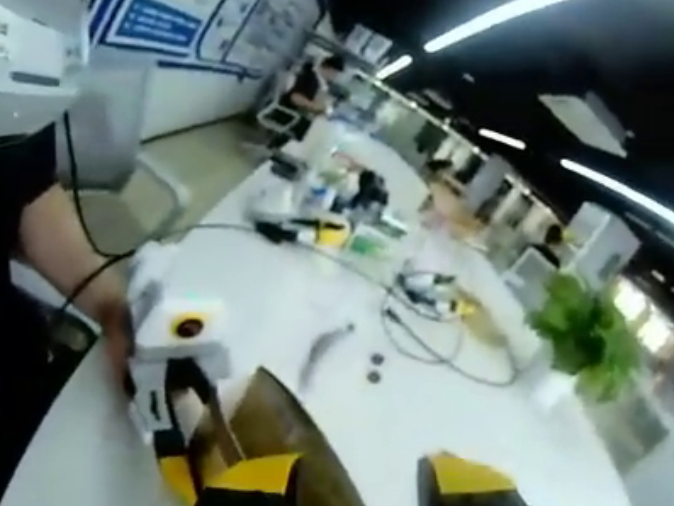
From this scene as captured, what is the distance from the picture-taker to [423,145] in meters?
5.878

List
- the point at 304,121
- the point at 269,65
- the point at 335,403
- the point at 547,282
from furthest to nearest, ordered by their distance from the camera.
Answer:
the point at 269,65, the point at 304,121, the point at 547,282, the point at 335,403

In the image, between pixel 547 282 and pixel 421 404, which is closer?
pixel 421 404

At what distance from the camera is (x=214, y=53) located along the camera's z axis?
10.534 feet

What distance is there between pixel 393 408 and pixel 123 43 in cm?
255.4

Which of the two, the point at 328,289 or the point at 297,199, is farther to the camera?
the point at 297,199

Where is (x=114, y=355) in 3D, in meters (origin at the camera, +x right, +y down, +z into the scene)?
(-0.216, 0.091, 0.289)

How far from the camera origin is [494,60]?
384.2 centimetres

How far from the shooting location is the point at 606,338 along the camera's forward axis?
1.958 feet

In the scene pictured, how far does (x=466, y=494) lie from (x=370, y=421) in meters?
0.394

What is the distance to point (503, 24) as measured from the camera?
9.680 feet

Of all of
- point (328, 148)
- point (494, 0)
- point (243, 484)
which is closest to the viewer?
point (243, 484)

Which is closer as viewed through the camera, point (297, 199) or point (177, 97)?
point (297, 199)

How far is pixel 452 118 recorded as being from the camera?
5710mm

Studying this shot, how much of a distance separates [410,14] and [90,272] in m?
5.256

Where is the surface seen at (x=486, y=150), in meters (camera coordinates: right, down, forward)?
(2.508, -1.815, 5.629)

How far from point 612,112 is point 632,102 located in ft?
1.508

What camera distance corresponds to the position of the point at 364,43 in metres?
5.229

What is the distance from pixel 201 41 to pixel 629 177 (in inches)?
200.78

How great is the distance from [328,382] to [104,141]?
1.113 meters

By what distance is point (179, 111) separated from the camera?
10.909ft

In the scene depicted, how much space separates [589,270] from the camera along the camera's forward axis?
4356 millimetres

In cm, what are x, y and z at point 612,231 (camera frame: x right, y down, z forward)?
(401.0, -44.8, 417.8)
